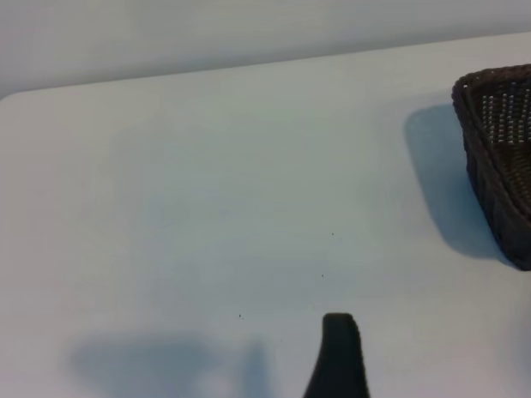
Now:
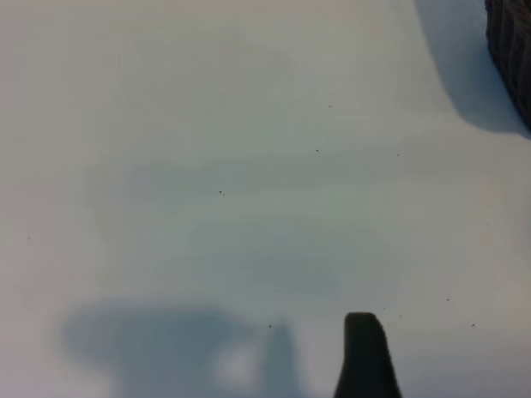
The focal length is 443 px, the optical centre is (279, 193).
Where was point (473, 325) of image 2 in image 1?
out of view
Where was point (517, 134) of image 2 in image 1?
[496, 260]
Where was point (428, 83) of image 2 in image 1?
[418, 212]
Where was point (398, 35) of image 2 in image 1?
[392, 166]
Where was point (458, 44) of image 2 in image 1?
[443, 174]
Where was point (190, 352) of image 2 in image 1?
out of view
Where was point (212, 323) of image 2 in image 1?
out of view
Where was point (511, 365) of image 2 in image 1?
out of view
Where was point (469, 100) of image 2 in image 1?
[454, 228]
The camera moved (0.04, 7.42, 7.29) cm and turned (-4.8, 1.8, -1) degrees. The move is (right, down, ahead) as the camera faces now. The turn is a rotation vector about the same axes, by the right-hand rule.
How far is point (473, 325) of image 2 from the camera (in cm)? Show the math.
In image 1: out of view, so can't triangulate
Depth by eye ≈ 27.1 cm
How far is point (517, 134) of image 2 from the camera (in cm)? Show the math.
In image 1: (496, 260)
Lens distortion: small
Without the rotation = (496, 260) rotated by (4.8, -1.8, 1) degrees = (476, 225)
Disparity in y = 225 - 134 = 91 px
Pixels from centre = 225 - 193 = 32 px
Depth = (focal length × move down - pixels from centre × move ahead) / disparity = (443 × 7.42 - 32 × 7.29) / 91 = (3287.06 - 233.28) / 91 = 3053.78 / 91 = 33.6 cm
